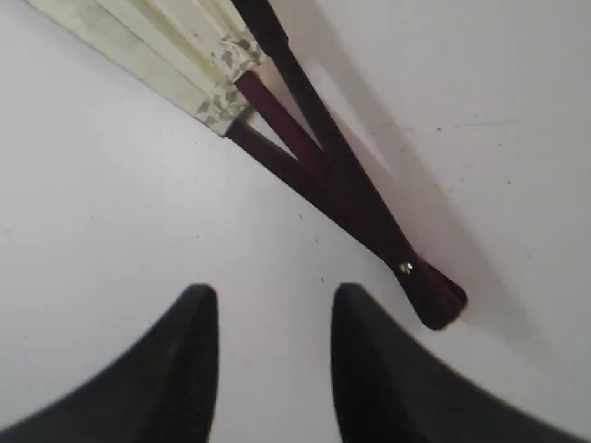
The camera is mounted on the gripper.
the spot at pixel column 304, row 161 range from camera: 25.5 cm
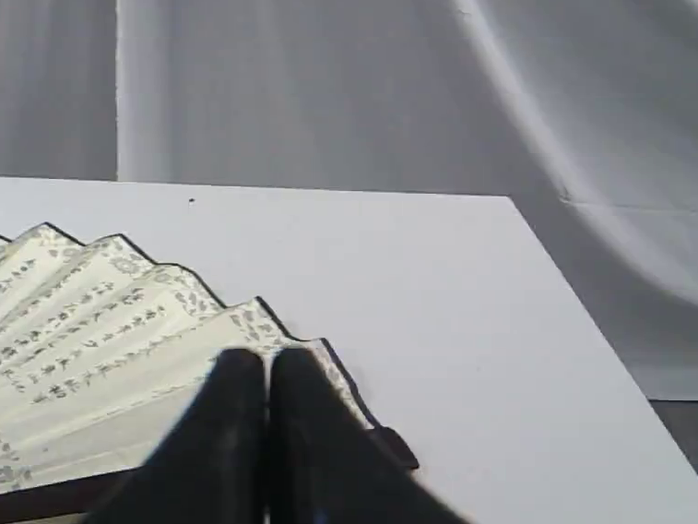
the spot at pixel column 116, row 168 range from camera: 145.0 cm
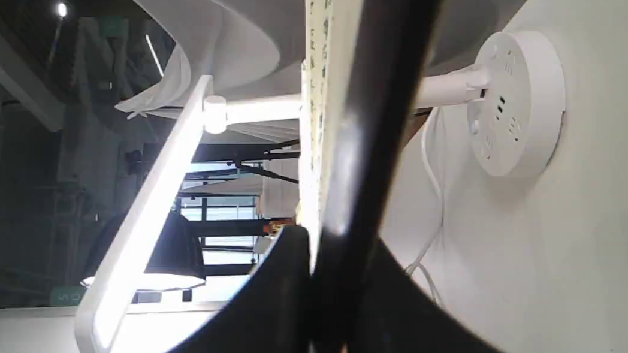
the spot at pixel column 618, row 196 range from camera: 40.5 cm
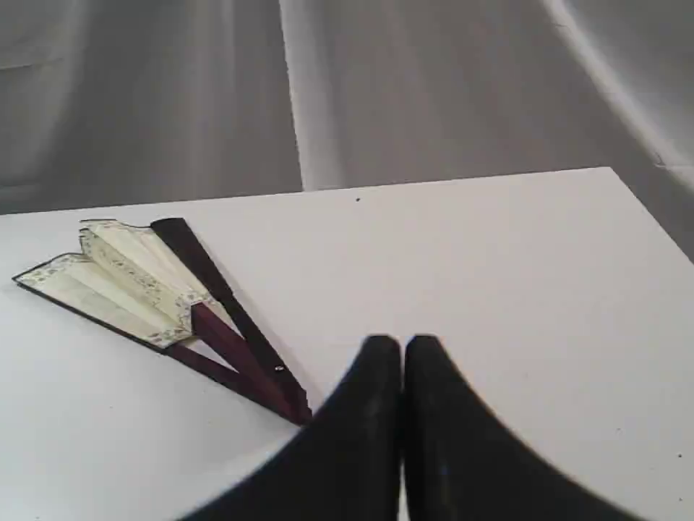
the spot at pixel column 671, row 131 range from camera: 142.2 cm
